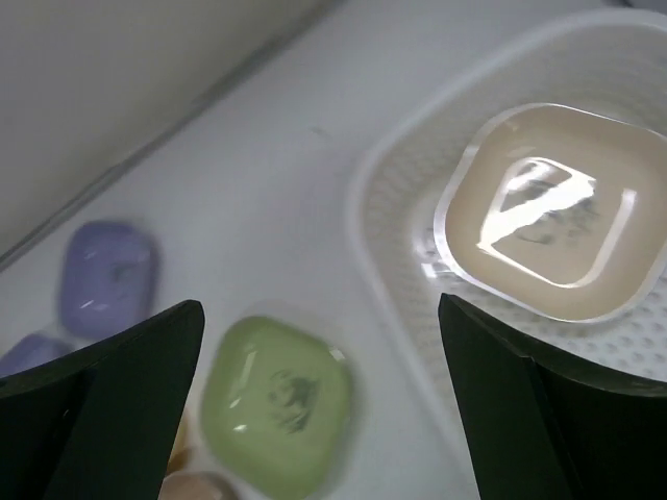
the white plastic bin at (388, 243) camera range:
32.5 cm.
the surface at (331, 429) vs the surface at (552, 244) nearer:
The surface at (552, 244).
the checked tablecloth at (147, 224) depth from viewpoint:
Not in view.
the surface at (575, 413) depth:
6.5 cm.
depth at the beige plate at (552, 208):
31.2 cm.
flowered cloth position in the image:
Not in frame.
